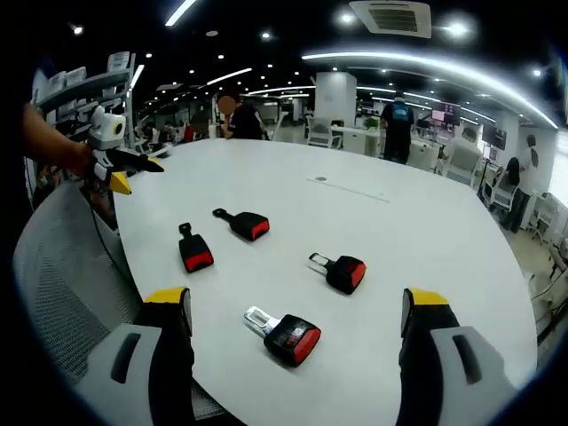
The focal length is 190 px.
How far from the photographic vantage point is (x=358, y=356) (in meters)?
0.154

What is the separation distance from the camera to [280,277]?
0.269 metres

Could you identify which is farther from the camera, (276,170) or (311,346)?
(276,170)

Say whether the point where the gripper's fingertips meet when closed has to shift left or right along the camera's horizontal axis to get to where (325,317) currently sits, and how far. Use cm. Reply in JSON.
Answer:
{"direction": "right", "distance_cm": 4.2}

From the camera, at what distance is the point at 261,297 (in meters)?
0.235

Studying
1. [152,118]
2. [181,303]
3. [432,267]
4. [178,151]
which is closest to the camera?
[181,303]

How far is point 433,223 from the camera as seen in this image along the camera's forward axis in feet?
1.287

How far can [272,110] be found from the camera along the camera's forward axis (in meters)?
5.365

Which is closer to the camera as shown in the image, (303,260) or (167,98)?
(303,260)

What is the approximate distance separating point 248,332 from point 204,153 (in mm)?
1186

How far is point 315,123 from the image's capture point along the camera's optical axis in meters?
3.113

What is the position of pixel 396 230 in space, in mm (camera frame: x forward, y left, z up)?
(370, -239, -45)

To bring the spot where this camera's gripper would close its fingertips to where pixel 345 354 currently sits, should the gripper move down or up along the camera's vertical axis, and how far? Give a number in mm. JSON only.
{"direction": "down", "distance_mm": 101}

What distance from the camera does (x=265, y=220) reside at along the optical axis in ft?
1.173

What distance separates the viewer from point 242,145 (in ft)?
4.322

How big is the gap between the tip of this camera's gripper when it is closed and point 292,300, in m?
0.123

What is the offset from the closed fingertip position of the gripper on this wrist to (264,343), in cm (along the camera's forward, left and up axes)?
(3.8, 3.1, -8.0)

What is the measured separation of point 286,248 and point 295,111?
5726 millimetres

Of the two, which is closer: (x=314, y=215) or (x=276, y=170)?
(x=314, y=215)

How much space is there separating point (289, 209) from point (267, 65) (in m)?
5.658

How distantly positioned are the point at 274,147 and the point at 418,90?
5.397 meters

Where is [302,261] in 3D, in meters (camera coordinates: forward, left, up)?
(0.300, -0.021, -0.084)

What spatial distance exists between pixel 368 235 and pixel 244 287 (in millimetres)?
257

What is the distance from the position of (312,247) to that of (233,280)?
0.149 meters

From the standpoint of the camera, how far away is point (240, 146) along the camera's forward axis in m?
1.262

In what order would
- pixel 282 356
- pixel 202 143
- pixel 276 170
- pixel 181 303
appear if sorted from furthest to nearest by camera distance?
pixel 202 143 > pixel 276 170 > pixel 282 356 > pixel 181 303

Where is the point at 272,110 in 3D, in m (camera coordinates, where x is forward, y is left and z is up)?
(5.364, 0.517, 3.169)
